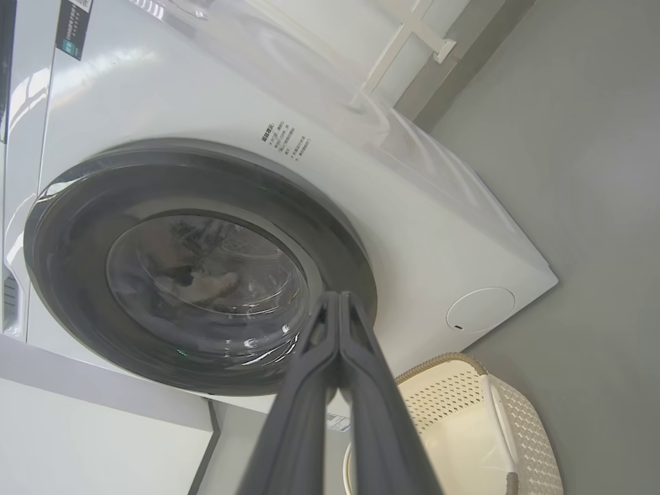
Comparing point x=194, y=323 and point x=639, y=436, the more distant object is point x=194, y=323.
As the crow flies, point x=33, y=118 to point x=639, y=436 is 0.714m.
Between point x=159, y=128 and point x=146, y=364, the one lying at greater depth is point x=146, y=364.
